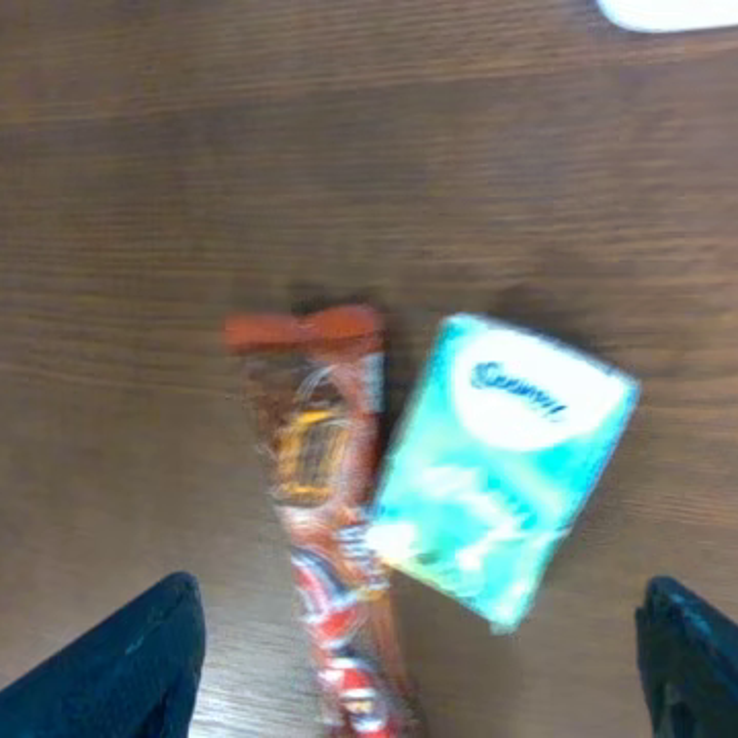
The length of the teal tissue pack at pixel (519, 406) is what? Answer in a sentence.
The estimated length of the teal tissue pack at pixel (519, 406) is 7.6 cm.
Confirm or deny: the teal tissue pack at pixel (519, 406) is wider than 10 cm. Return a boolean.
false
